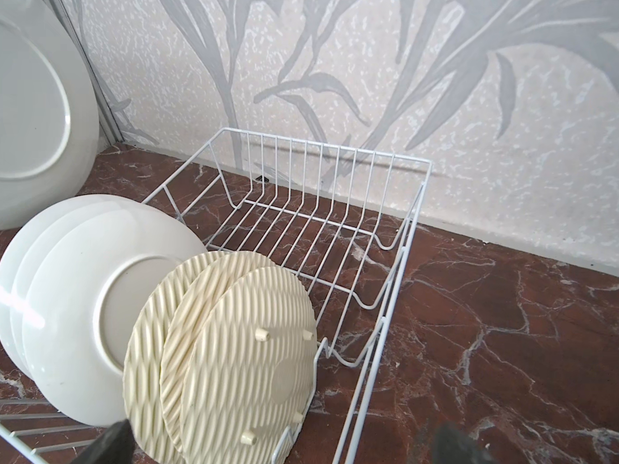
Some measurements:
After spinning the image a full circle, would the white plate near 19,245 lie right or left of centre? left
Suppose a toy car drives from the white plate near 19,245 straight to the photo's right side. Does it have to cross the middle of the photo? yes
